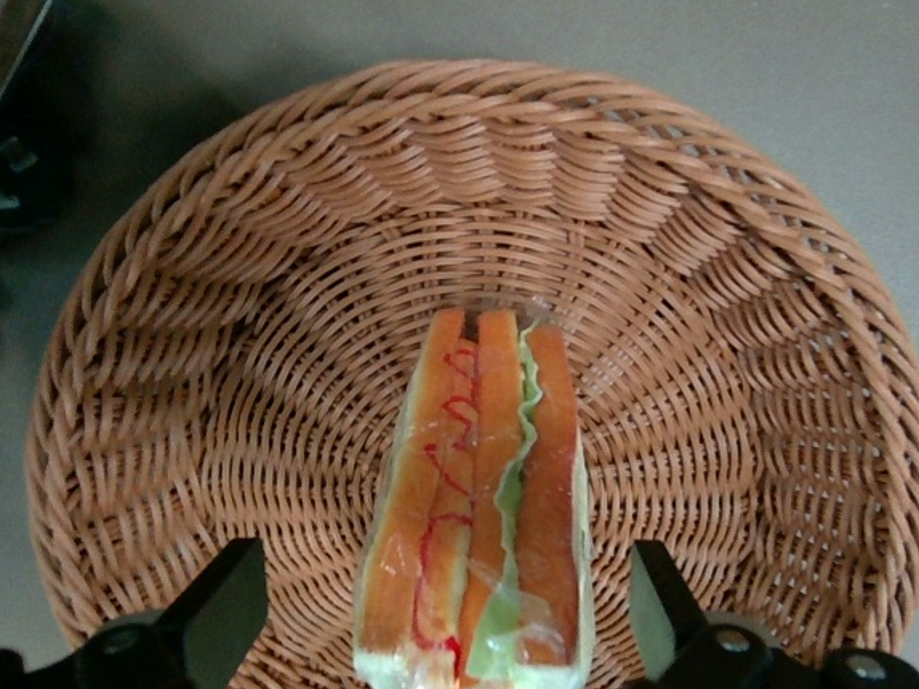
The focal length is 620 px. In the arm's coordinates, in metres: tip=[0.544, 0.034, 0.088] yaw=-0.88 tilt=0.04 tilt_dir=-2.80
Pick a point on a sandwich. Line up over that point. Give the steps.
Sandwich: pixel (476, 519)
Where the gripper would land: (453, 550)
Gap right in the picture ≈ 0.007 m
Gap up in the picture ≈ 0.018 m
Picture right, in the arm's axes = (cos(yaw), sin(yaw)) = (cos(-0.88), sin(-0.88)) = (0.637, -0.771)
Picture up, in the arm's axes = (-sin(yaw), cos(yaw)) = (0.771, 0.637)
Move = gap right × picture right + gap up × picture up = 0.007 × (0.637, -0.771) + 0.018 × (0.771, 0.637) = (0.018, 0.006) m
Goal = tip + move = (0.544, 0.034) + (0.018, 0.006) = (0.562, 0.040) m
Length of the move = √(0.018² + 0.006²) = 0.019 m
Lined up before the move (within 0.02 m)? 0.019 < 0.02, so yes
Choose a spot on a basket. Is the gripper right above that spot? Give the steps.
Basket: pixel (751, 279)
Where the gripper would land: (453, 550)
Gap right in the picture ≈ 0.093 m
Gap up in the picture ≈ 0.066 m
Picture right, in the arm's axes = (cos(yaw), sin(yaw)) = (cos(-0.88), sin(-0.88)) = (0.637, -0.771)
Picture up, in the arm's axes = (-sin(yaw), cos(yaw)) = (0.771, 0.637)
Move = gap right × picture right + gap up × picture up = 0.093 × (0.637, -0.771) + 0.066 × (0.771, 0.637) = (0.110, -0.030) m
Goal = tip + move = (0.544, 0.034) + (0.110, -0.030) = (0.654, 0.004) m
Length of the move = √(0.110² + (-0.030)²) = 0.114 m
Lined up (within 0.02 m)? 0.114 ≥ 0.02, so no
